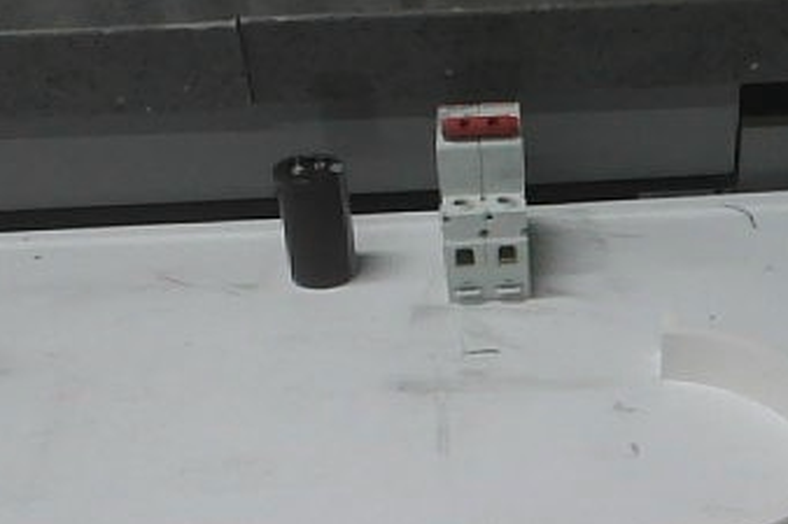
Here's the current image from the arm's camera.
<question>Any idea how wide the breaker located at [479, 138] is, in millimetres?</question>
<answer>Approximately 34 mm.</answer>
